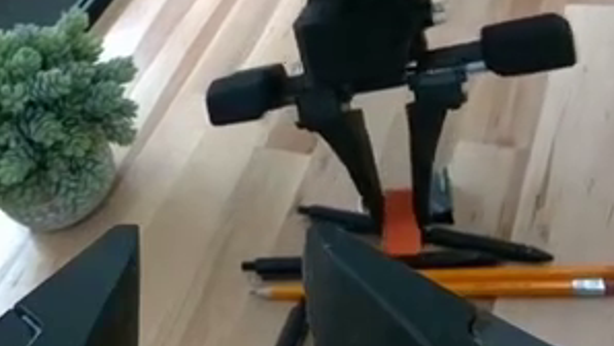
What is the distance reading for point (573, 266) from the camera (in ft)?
1.259

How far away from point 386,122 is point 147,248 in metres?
0.186

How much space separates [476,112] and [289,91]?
155 millimetres

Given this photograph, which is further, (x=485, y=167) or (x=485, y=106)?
(x=485, y=106)

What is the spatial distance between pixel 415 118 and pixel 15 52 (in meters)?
0.241

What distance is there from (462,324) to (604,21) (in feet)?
1.583

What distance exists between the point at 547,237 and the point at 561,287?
35mm

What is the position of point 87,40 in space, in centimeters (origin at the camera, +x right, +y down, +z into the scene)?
(-14.4, -8.8, 41.8)

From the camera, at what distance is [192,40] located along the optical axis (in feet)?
1.911

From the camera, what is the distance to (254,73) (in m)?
0.372

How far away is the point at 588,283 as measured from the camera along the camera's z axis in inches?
14.83

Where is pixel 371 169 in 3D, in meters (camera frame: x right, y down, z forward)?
(0.034, -0.002, 0.390)

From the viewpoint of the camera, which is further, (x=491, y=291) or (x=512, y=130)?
(x=512, y=130)

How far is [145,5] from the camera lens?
63.6cm

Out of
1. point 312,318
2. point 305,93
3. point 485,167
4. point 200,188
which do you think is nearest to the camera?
point 312,318

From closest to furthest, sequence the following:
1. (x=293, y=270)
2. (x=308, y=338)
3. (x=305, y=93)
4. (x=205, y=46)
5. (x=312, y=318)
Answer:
(x=312, y=318)
(x=305, y=93)
(x=308, y=338)
(x=293, y=270)
(x=205, y=46)

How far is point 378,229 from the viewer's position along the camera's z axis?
41.5 centimetres

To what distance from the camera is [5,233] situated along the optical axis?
0.475 meters

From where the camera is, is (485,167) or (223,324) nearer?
(223,324)

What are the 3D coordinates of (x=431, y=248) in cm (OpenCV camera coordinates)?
(6.9, 4.3, 40.9)

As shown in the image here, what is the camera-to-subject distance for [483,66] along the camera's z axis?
1.152ft

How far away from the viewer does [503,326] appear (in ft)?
0.250

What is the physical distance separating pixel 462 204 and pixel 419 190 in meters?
0.046
